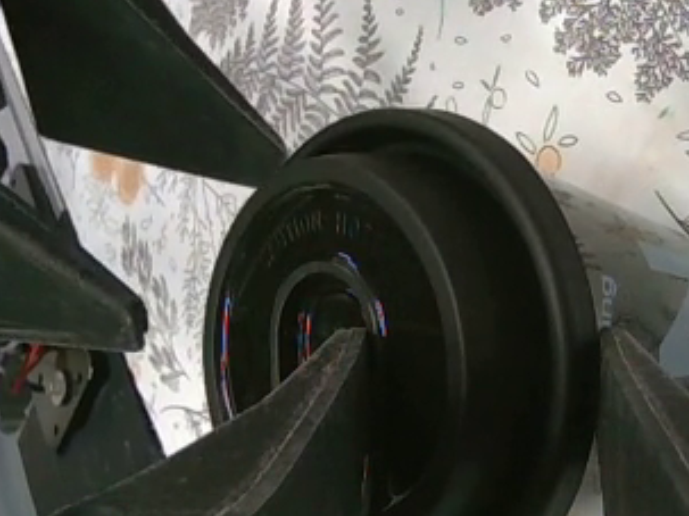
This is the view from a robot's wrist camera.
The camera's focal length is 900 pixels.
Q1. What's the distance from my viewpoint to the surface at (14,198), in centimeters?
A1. 18.1 centimeters.

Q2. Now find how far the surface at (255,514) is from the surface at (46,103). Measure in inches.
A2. 7.7 inches

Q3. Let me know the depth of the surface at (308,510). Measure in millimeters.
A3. It's roughly 79 millimeters from the lens.

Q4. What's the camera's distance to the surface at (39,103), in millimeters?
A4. The surface at (39,103) sits about 251 millimeters away.

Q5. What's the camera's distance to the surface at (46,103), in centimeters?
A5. It's roughly 25.0 centimeters from the lens.

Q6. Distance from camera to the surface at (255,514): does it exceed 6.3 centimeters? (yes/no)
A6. Yes

